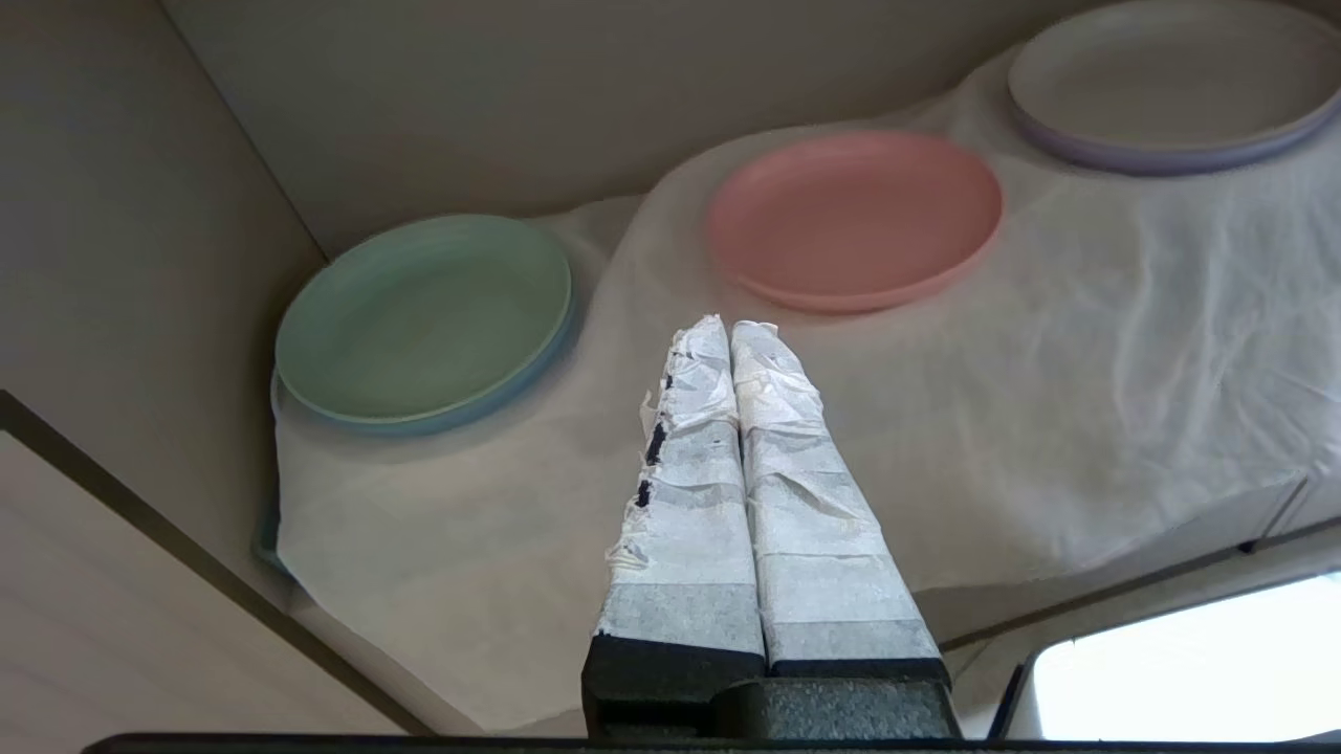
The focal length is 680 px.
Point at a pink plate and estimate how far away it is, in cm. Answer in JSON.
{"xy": [854, 221], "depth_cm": 49.1}
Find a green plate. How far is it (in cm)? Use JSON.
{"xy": [431, 315], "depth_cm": 48.8}
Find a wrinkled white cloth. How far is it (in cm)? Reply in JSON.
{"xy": [1101, 391], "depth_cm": 44.2}
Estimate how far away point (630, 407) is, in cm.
41.6
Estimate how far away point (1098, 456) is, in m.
0.471
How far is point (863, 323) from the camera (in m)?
0.417
